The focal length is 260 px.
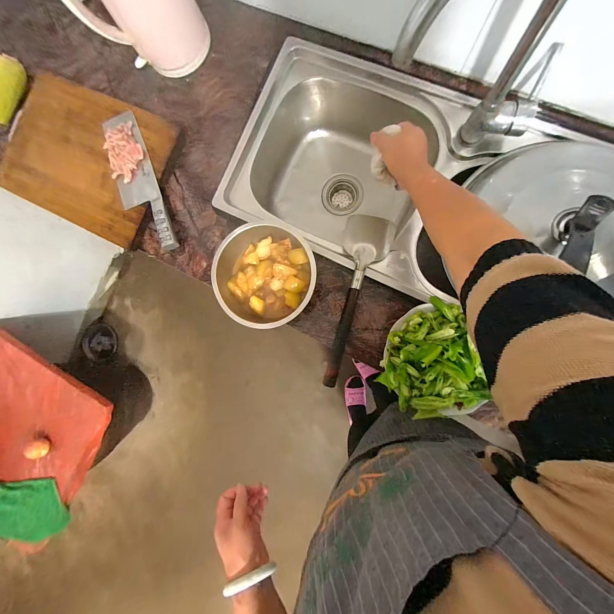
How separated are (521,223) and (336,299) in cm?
34.1

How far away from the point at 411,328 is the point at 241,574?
0.442m

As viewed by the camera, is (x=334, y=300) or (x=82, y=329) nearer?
(x=334, y=300)

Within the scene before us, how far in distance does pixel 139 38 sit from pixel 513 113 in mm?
687

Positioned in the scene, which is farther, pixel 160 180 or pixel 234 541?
pixel 160 180

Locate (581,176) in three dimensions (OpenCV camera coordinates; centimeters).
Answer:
(44.9, -21.4, 43.1)

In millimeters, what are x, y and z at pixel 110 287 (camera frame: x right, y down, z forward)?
(-1040, -103, 1390)

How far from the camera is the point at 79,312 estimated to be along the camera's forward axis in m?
1.345

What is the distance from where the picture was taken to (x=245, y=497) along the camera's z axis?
0.427 metres

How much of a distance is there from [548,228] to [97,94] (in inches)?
34.98

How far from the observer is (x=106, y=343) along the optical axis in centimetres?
144.5

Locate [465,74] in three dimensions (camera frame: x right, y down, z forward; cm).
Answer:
(29.9, -43.9, 49.5)

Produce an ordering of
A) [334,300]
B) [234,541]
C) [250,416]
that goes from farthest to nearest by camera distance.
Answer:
[250,416]
[334,300]
[234,541]

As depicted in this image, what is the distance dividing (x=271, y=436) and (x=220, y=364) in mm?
452

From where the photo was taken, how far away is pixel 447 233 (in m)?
0.336

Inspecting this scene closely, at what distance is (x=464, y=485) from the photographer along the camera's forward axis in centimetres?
21.1

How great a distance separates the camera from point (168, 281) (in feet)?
4.495

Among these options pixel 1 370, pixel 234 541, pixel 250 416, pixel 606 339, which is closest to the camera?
pixel 606 339

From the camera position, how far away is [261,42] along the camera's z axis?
55.6 centimetres

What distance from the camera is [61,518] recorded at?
38.55 inches

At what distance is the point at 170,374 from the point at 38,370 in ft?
1.744

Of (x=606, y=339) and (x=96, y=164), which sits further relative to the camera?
(x=96, y=164)

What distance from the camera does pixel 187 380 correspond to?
1.377m
